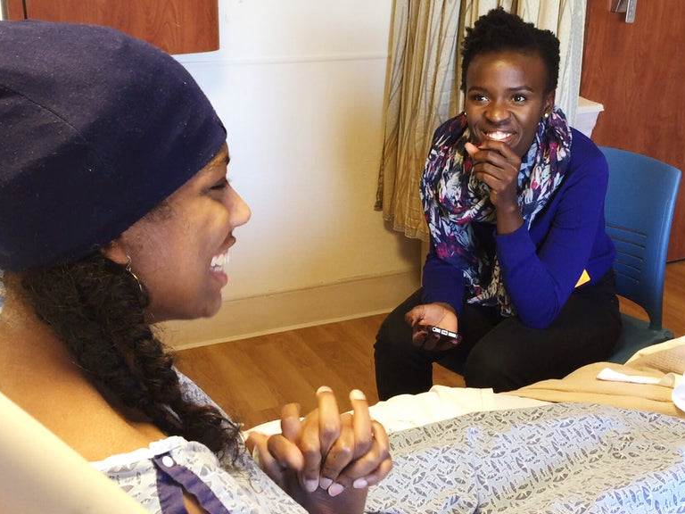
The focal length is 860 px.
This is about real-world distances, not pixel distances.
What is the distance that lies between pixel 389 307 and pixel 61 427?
2294 millimetres

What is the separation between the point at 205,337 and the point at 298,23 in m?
1.01

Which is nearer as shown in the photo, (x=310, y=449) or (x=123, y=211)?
(x=123, y=211)

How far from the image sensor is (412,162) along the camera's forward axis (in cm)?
257

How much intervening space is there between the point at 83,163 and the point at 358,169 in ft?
6.79

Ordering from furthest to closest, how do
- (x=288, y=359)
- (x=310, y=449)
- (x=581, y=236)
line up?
1. (x=288, y=359)
2. (x=581, y=236)
3. (x=310, y=449)

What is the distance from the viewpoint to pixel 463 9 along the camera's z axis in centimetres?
242

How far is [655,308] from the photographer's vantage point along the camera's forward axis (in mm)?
1906

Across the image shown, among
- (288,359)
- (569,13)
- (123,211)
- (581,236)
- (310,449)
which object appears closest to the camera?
(123,211)

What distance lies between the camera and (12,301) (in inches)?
31.5

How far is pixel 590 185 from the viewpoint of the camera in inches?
69.5

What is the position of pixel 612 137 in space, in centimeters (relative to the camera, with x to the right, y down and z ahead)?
(96, -42, 306)

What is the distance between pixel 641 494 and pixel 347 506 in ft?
1.36

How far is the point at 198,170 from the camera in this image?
0.82 m

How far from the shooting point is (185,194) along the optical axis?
0.81 m

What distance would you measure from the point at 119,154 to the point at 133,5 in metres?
1.20

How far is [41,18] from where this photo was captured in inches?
66.9

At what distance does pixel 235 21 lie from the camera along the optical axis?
7.91ft

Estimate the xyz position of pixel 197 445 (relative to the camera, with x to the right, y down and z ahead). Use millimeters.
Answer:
(-130, 169, 777)

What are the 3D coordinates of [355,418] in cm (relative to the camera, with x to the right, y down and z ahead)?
(1, 17, 91)

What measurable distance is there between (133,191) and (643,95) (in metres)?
2.65

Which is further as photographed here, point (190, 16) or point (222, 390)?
point (222, 390)

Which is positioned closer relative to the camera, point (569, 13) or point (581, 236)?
point (581, 236)
